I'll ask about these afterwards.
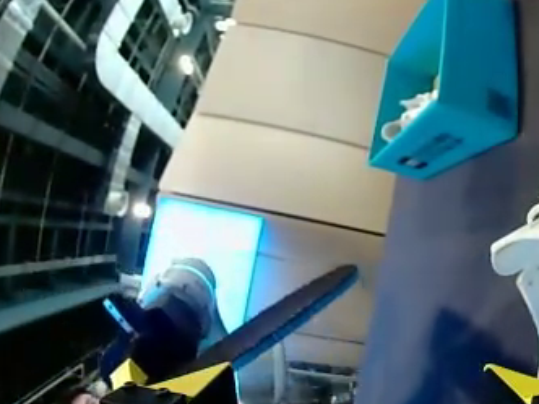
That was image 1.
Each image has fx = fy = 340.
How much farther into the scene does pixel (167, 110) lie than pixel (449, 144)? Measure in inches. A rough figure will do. approximately 246 inches
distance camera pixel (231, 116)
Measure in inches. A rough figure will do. approximately 93 inches
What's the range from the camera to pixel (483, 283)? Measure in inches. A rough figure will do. approximately 16 inches
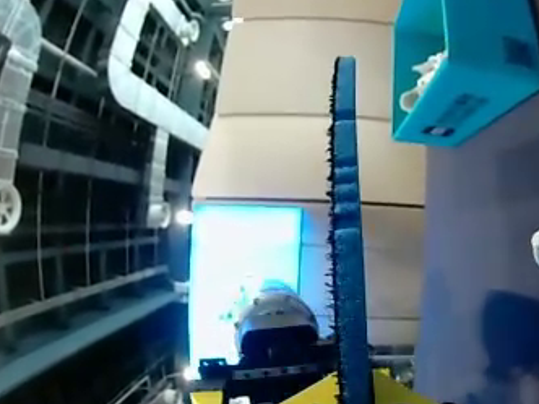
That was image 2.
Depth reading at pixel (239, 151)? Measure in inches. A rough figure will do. approximately 87 inches
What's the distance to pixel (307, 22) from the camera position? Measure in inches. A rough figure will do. approximately 92 inches
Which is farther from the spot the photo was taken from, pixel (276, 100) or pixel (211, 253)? pixel (276, 100)
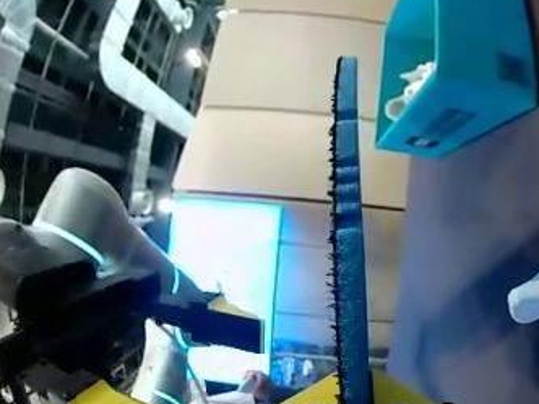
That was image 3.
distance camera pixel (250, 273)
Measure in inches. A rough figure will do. approximately 74 inches
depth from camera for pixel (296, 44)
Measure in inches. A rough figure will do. approximately 90 inches
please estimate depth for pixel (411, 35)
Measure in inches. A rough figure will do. approximately 26 inches
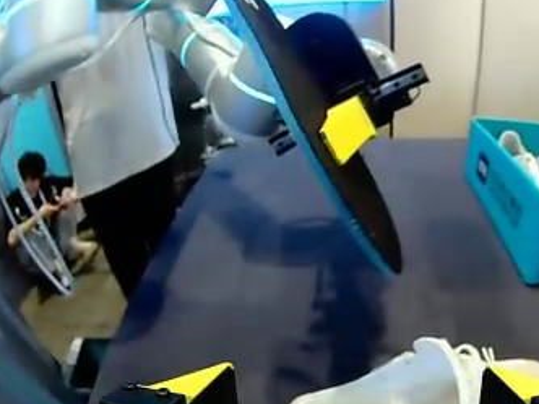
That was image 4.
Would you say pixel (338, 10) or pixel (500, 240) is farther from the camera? pixel (338, 10)
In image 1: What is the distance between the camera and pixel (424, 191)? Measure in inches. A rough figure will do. approximately 29 inches
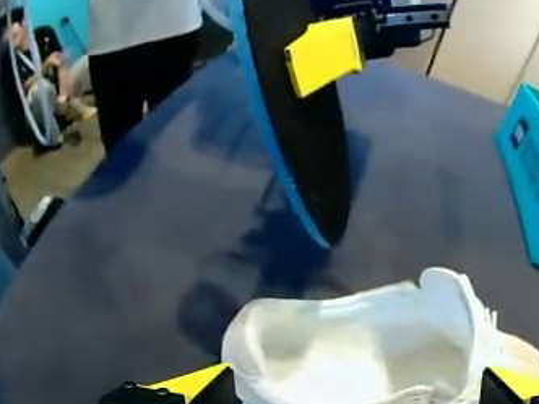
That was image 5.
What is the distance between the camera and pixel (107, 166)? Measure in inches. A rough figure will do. approximately 19 inches
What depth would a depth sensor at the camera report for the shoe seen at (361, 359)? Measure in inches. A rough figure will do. approximately 9 inches
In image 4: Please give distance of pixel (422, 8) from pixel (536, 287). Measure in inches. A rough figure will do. approximately 70 inches
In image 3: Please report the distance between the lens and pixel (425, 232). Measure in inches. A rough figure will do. approximately 27 inches
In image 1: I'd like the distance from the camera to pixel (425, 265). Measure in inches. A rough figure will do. approximately 25 inches
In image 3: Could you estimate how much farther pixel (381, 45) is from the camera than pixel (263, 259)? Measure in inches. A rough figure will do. approximately 12 inches
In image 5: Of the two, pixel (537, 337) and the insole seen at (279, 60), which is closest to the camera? the insole seen at (279, 60)
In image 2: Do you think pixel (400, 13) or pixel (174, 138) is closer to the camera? pixel (400, 13)
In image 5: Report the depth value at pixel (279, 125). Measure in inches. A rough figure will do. approximately 5 inches
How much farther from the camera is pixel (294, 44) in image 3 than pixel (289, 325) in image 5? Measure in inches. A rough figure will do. 81 inches
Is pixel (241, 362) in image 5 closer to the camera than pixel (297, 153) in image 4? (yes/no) yes
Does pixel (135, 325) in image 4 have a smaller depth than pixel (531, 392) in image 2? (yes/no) no
